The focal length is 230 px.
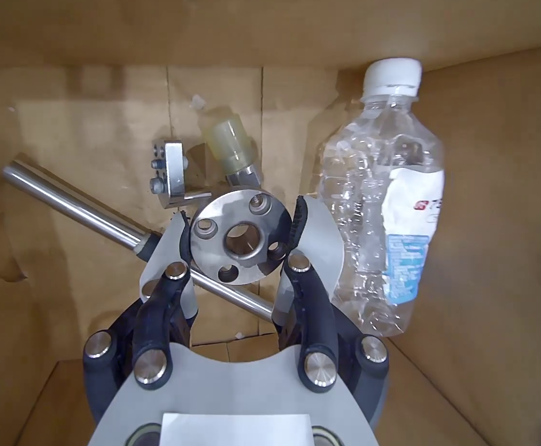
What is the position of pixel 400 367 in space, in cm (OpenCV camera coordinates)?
(10.3, 11.7, 19.5)

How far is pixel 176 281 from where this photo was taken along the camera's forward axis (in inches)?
3.08

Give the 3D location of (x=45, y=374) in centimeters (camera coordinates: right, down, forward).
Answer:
(-16.5, 11.3, 15.0)

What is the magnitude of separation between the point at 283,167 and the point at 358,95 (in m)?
0.075

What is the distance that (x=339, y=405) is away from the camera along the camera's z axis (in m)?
0.062

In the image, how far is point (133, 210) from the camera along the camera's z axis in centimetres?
14.8

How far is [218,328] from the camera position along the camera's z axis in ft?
0.667

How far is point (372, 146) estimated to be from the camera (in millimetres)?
141

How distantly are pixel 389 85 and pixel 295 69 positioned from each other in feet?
0.191

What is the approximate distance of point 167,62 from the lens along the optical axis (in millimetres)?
123

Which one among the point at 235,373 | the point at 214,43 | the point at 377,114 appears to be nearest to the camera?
the point at 235,373

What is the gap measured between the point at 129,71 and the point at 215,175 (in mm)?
79

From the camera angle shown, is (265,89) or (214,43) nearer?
(214,43)

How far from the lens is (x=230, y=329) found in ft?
0.681

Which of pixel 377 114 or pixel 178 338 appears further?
pixel 377 114

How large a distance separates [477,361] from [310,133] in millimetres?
178

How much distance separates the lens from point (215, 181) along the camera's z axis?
158 millimetres

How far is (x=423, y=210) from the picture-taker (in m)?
0.151

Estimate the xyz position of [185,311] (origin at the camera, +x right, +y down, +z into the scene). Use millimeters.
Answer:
(-31, 32, 82)

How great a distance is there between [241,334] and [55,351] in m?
0.149

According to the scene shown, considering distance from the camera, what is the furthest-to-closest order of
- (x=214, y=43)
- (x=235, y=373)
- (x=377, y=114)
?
1. (x=377, y=114)
2. (x=214, y=43)
3. (x=235, y=373)

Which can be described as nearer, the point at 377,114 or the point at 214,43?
the point at 214,43

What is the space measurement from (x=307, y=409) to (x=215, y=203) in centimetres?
8.3
